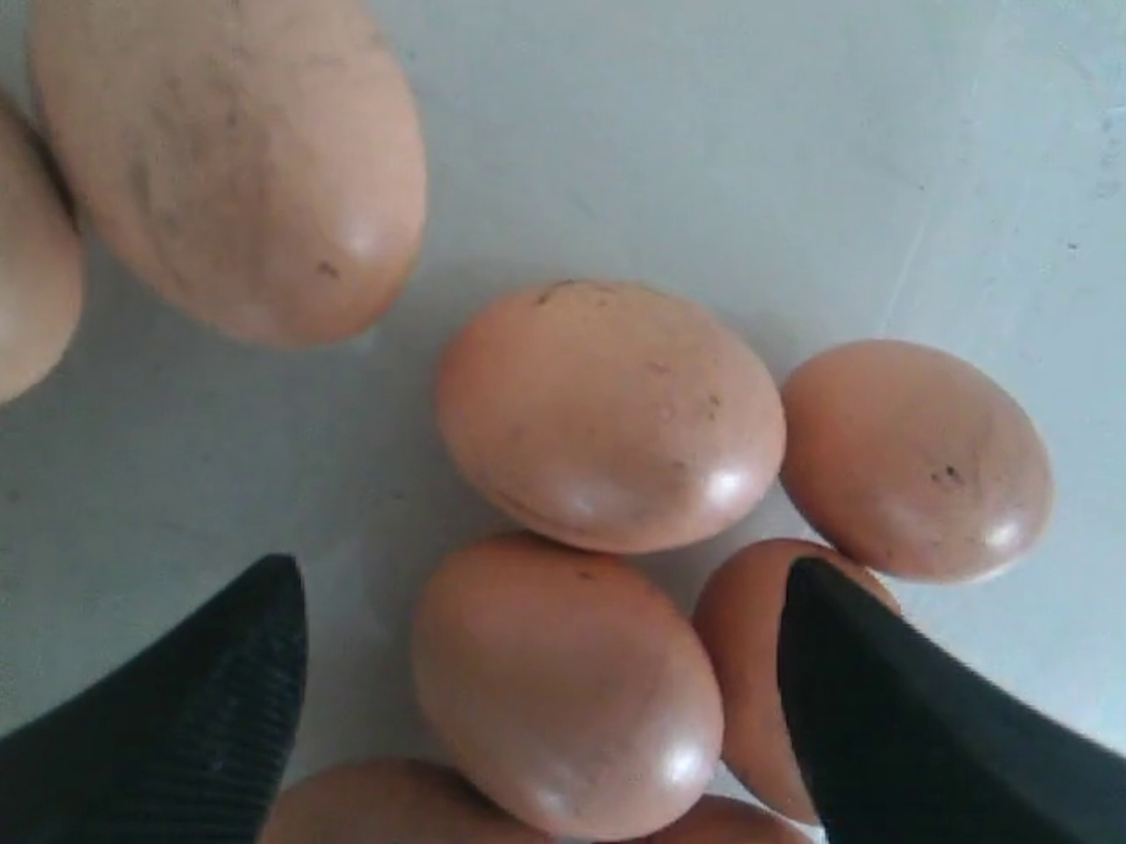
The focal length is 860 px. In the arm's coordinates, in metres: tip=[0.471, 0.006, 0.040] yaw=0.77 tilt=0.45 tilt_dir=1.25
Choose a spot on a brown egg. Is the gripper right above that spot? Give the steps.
Brown egg: at (569, 693)
Where the gripper would land: (542, 603)
Error right in the picture ~ 0.002 m
Error up in the picture ~ -0.011 m
Picture right, in the arm's axes = (cos(yaw), sin(yaw)) = (cos(0.77), sin(0.77)) = (0.718, 0.696)
Picture up, in the arm's axes = (-sin(yaw), cos(yaw)) = (-0.696, 0.718)
Move = error right * picture right + error up * picture up = 0.002 * (0.718, 0.696) + (-0.011) * (-0.696, 0.718) = (0.009, -0.007) m
Goal = tip + move = (0.471, 0.006) + (0.009, -0.007) = (0.480, -0.001) m
Length of the move = sqrt(0.009**2 + (-0.007)**2) = 0.011 m
Lined up (within 0.02 m)? 0.011 < 0.02, so yes
